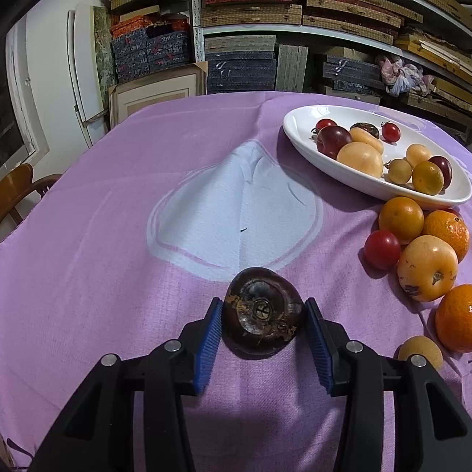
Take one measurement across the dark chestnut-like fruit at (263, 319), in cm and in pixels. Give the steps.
True size ~ 4.1 cm
Edges: (226, 293), (291, 338)
Size in the image = sqrt((291 - 226)**2 + (338 - 293)**2) = 79 px
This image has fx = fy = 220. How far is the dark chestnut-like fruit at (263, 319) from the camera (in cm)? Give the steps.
Distance from the camera = focal length * true size / size in the image = 220 * 4.1 / 79 = 11.4 cm
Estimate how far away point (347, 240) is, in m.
0.161
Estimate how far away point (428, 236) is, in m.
0.118
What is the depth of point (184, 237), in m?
0.147
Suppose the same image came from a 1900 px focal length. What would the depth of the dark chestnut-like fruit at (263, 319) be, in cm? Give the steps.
Distance from the camera = focal length * true size / size in the image = 1900 * 4.1 / 79 = 98.6 cm
